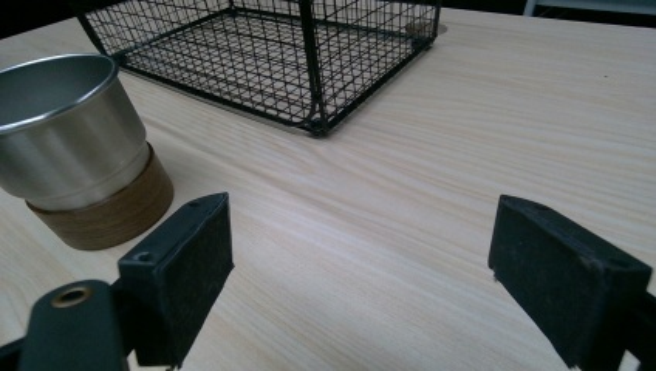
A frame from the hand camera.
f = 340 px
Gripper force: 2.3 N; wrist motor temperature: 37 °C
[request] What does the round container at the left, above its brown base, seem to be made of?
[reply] Silvery metal
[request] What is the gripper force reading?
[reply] 2.3 N
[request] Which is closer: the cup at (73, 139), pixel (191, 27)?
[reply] cup at (73, 139)
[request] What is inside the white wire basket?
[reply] The basket is black, not white.
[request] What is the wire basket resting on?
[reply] The wire basket is resting on a table with a light wood-grain surface.
